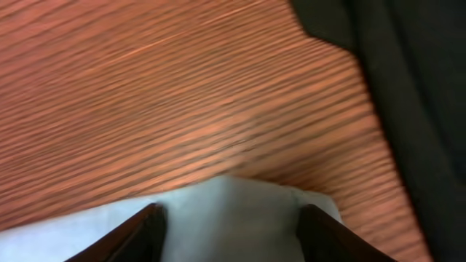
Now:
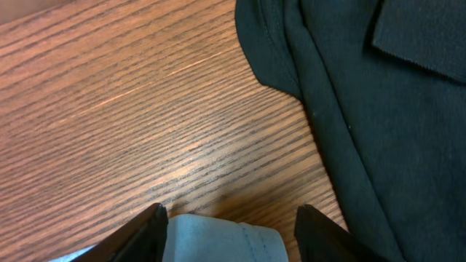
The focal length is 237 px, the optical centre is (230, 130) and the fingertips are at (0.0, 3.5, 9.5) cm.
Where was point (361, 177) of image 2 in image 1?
[430, 145]
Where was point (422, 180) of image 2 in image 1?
out of view
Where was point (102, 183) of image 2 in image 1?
[127, 136]
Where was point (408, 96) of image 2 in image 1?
out of view
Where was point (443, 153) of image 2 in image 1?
out of view
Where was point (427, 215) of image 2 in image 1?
out of view
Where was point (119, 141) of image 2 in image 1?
[147, 93]
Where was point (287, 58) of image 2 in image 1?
[342, 5]
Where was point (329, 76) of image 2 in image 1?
[395, 22]
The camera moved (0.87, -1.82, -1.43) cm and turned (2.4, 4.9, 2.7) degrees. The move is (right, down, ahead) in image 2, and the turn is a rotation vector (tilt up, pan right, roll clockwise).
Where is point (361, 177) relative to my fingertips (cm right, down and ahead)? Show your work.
In image 1: (430, 145)
Lens distortion: small
Corrected for the turn = (430, 145) rotated by (-2.4, -4.9, -2.7) degrees = (399, 145)
Disparity in x = 399 − 361 = 38 px
Pixels from centre = 399 − 230 = 169 px
Depth = (focal length × move right − pixels from centre × move ahead) ÷ disparity = (237 × 0.87 − 169 × (-1.43)) ÷ 38 = (206.19 − (-241.67)) ÷ 38 = 447.86 ÷ 38 = 11.8 cm
Right of the camera = (x − centre x) × depth ÷ focal length = (361 − 230) × 11.8 ÷ 237 = 6.5 cm
Down from the camera = (y − centre y) × depth ÷ focal length = (177 − 130) × 11.8 ÷ 237 = 2.3 cm
From the fingertips = (right, down, depth) − fingertips = (6.5, 2.3, 11.8) − (0.0, 3.5, 9.5) = (6.5, -1.2, 2.3) cm
Between the fingers? no
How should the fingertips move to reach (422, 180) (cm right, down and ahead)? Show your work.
In image 1: out of view, so can't triangulate
Depth by eye ≈ 10.2 cm
Right of the camera = (x − centre x) × depth ÷ focal length = (422 − 230) × 10.2 ÷ 237 = 8.3 cm
Down from the camera = (y − centre y) × depth ÷ focal length = (180 − 130) × 10.2 ÷ 237 = 2.2 cm
From the fingertips = (right, down, depth) − fingertips = (8.3, 2.2, 10.2) − (0.0, 3.5, 9.5) = (8.3, -1.3, 0.7) cm
Between the fingers? no
